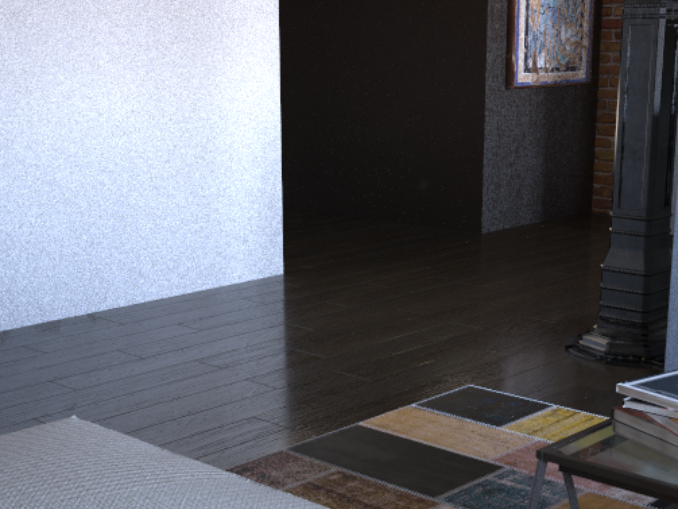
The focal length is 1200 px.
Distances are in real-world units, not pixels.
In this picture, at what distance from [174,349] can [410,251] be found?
2.11 meters

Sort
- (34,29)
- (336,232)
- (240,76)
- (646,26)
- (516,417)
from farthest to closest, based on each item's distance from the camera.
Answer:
(336,232) → (240,76) → (34,29) → (646,26) → (516,417)

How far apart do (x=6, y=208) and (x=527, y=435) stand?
2207 mm

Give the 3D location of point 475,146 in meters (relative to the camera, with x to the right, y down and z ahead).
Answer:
(0.73, -0.57, 6.53)

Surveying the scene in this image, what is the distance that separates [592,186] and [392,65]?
148 centimetres

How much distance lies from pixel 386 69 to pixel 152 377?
350 centimetres

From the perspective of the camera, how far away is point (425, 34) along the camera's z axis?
6.67 metres

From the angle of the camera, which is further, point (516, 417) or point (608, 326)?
point (608, 326)

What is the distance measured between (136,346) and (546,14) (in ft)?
11.4

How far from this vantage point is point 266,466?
9.76 ft

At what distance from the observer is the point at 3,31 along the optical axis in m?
4.32

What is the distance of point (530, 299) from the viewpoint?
4.93 meters

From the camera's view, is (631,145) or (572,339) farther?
(572,339)

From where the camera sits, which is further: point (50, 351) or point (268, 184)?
point (268, 184)

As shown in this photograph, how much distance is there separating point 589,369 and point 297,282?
1.74 meters

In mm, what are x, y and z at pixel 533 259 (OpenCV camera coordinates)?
(933, 30, 5792)

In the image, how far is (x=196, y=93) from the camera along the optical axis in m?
5.00

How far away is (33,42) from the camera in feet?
14.5

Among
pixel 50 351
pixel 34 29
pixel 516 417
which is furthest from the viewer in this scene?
pixel 34 29

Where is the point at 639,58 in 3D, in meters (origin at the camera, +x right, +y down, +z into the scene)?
(0.96, -0.62, 3.91)

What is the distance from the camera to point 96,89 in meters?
4.64

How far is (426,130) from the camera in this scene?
22.1ft

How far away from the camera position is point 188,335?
14.3ft
